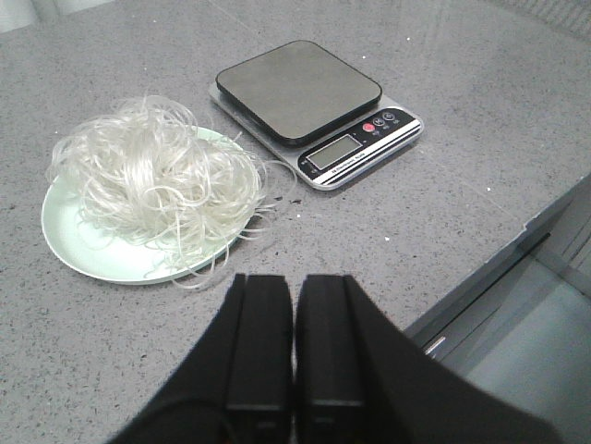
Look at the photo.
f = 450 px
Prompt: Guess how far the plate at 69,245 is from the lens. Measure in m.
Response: I'd estimate 0.373 metres.

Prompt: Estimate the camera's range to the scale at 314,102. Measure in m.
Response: Depth: 0.462 metres.

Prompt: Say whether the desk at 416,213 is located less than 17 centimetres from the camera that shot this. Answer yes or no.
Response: no

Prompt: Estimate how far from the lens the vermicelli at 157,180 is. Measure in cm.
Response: Around 34.3 centimetres.

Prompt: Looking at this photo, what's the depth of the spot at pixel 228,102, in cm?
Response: 48.3 centimetres or so.

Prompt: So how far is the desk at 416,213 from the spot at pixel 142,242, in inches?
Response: About 9.4 inches apart.

